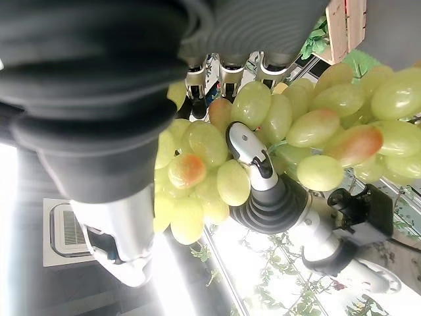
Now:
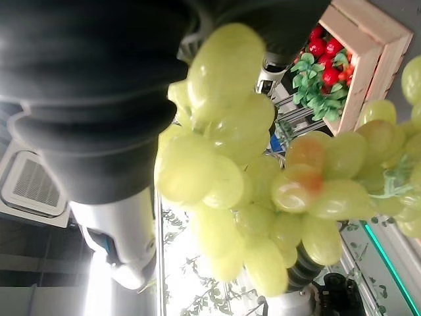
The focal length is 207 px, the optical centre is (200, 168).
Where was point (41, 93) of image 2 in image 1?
moved
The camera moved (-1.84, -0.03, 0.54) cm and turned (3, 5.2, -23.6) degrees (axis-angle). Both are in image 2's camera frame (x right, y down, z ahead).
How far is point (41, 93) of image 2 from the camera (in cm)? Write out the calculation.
In image 1: it moved, so can't triangulate
Depth by eye: about 8.3 cm
